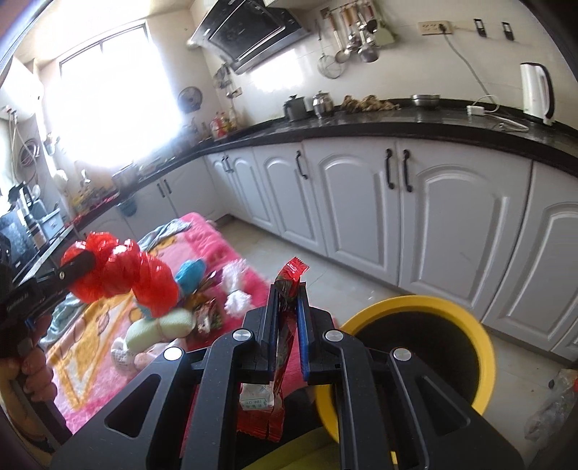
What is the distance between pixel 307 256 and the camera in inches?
51.96

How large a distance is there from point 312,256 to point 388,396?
1256 mm

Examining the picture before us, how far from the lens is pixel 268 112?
65.37 inches

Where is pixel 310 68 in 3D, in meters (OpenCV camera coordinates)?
(0.150, -1.083, 1.108)

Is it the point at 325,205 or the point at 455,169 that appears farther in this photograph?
the point at 325,205

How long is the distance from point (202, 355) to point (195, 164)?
1.919 meters

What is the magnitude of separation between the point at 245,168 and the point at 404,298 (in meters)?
1.189

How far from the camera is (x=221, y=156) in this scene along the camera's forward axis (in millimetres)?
1472

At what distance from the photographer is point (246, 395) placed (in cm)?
9.4

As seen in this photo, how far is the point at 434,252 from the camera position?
60.4 cm

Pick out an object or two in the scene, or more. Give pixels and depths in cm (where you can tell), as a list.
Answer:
- pale green sock (163, 329): 28.1 cm
- black counter (397, 119): 49.4 cm
- red snack wrapper (285, 325): 11.5 cm
- yellow bin (484, 362)
- floor (509, 385)

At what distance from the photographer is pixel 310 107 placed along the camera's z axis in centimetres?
131.5

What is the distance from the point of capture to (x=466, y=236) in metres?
0.480

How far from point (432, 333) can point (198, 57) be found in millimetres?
2964

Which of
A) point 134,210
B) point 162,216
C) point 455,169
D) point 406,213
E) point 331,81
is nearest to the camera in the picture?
point 455,169

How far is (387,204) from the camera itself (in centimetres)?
66.7

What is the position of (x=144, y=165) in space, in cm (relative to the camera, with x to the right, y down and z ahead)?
(-139.7, -70.9, 175.5)

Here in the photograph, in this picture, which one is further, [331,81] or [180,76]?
[180,76]
